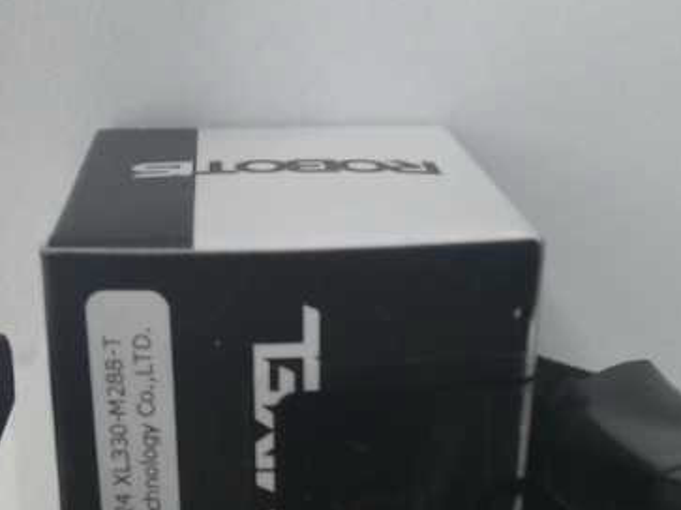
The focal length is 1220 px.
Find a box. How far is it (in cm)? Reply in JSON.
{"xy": [289, 312], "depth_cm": 11.3}
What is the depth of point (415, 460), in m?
0.119
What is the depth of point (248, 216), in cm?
14.1
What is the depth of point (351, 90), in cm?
16.5
